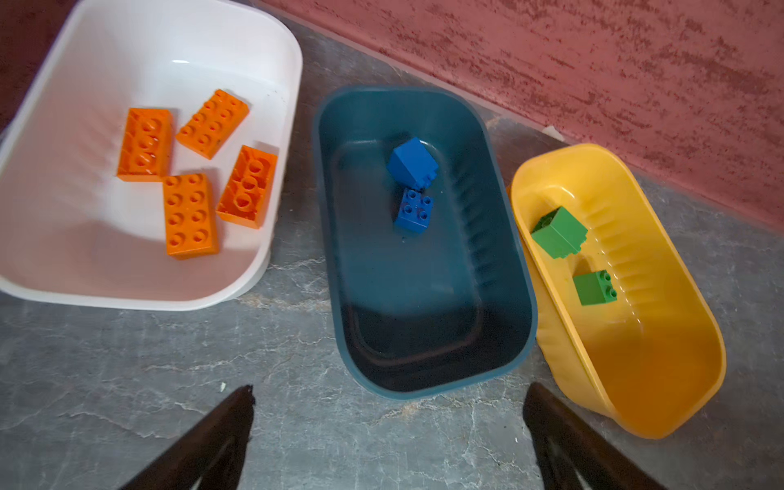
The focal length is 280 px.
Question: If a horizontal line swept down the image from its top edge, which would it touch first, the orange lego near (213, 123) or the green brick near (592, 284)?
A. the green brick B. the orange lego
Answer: B

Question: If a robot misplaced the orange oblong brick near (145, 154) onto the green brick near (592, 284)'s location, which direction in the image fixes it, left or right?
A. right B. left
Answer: B

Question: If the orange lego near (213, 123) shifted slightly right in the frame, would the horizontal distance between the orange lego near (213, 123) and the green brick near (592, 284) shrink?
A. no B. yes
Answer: B

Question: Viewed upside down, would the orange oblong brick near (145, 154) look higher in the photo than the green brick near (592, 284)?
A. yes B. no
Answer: B

